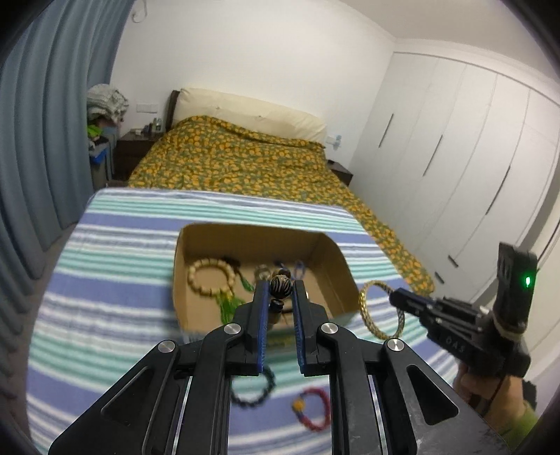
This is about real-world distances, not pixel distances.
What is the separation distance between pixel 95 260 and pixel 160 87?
215.6cm

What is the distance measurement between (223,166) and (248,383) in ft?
4.971

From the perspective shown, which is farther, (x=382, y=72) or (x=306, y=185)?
(x=382, y=72)

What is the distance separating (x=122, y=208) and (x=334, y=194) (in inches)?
60.74

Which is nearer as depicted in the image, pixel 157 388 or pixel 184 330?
pixel 157 388

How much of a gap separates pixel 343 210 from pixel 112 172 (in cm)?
222.8

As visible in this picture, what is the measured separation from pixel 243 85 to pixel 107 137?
144.8 cm

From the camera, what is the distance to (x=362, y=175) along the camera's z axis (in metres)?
2.602

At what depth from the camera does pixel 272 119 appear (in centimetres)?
201.6

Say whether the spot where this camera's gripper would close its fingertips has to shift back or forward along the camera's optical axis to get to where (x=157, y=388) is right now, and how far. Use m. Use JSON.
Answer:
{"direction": "back", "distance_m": 0.089}

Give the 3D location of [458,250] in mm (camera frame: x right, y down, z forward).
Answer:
(1574, 160, 1387)

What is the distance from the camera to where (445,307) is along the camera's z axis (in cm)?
17.1

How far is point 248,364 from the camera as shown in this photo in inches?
2.48

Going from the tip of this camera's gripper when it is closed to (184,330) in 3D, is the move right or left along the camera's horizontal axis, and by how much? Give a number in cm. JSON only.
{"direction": "left", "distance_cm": 11.3}

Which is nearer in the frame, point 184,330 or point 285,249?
point 184,330

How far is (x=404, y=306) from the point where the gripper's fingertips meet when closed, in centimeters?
14.3

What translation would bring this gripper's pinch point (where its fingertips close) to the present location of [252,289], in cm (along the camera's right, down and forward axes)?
(-4.7, 7.3, 25.9)

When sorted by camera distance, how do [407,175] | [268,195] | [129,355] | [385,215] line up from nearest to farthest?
1. [129,355]
2. [268,195]
3. [407,175]
4. [385,215]

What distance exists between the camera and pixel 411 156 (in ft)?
6.169

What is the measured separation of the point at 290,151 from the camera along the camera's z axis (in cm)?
204.6

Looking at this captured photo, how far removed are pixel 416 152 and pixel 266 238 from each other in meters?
2.195

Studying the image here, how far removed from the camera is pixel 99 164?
135.8 cm

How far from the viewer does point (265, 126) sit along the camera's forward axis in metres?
2.032

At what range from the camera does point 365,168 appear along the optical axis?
2.551m

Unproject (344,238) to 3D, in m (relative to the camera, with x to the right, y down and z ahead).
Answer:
(0.202, 0.021, 0.637)

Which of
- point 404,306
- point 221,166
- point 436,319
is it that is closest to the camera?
point 436,319

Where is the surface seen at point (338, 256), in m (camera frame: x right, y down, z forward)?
(0.119, 0.049, 0.412)
